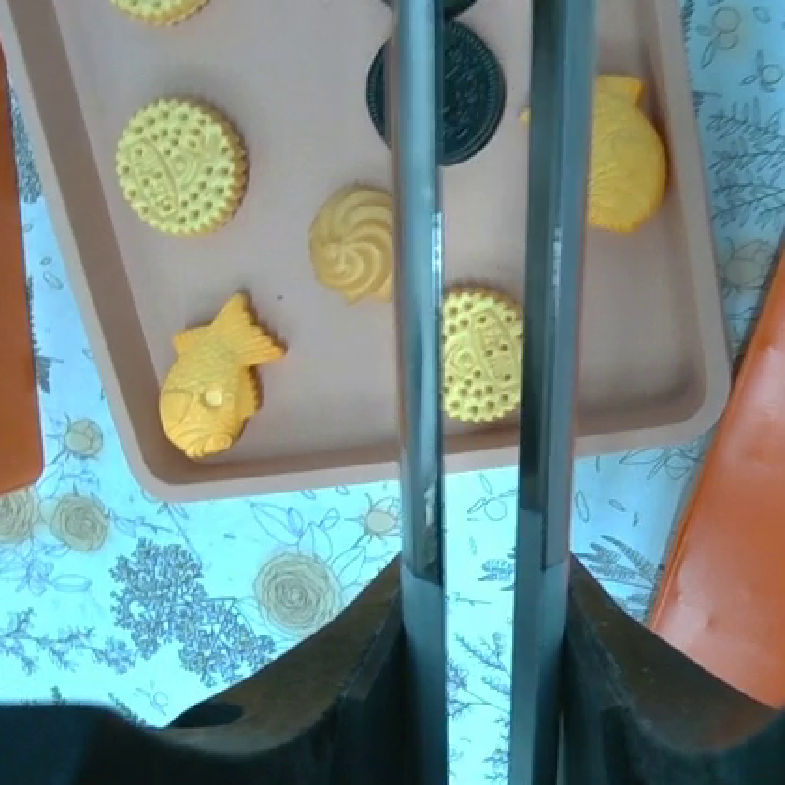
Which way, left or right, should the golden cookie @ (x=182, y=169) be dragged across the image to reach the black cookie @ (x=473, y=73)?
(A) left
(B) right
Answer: B
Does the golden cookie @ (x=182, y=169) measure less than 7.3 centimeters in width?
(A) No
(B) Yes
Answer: B
